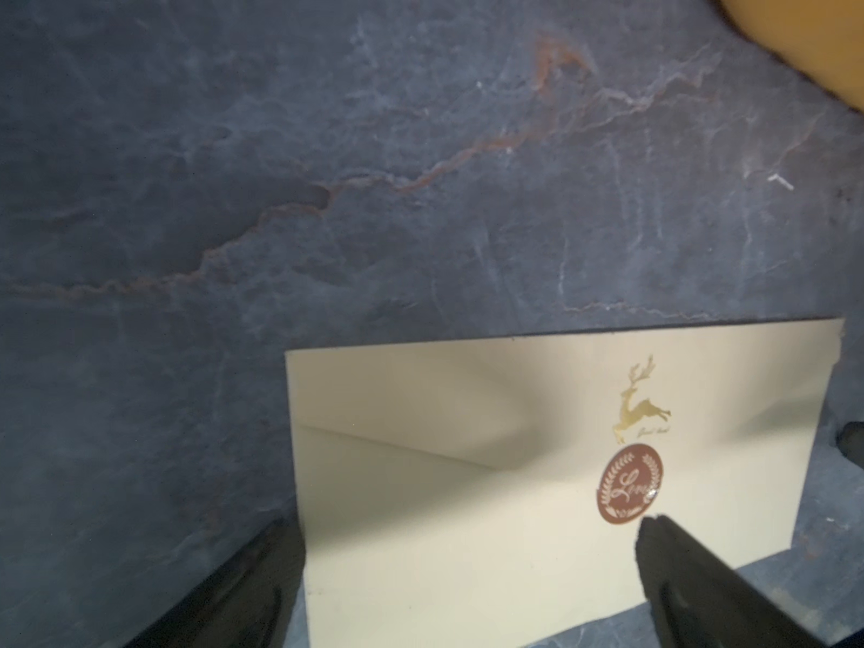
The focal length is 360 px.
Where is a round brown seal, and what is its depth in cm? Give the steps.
Location: (632, 478)
Endpoints: (617, 523), (642, 444)
Apparent size = sqrt((642 - 617)**2 + (523 - 444)**2) = 83 px
Actual size ~ 3.1 cm
Distance from the camera = focal length * actual size / apparent size = 360 * 3.1 / 83 = 13.4 cm
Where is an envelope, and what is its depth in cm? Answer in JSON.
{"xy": [488, 457], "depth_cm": 11.3}
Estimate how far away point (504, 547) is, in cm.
12.3
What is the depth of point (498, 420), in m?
0.111
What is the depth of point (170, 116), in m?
0.071
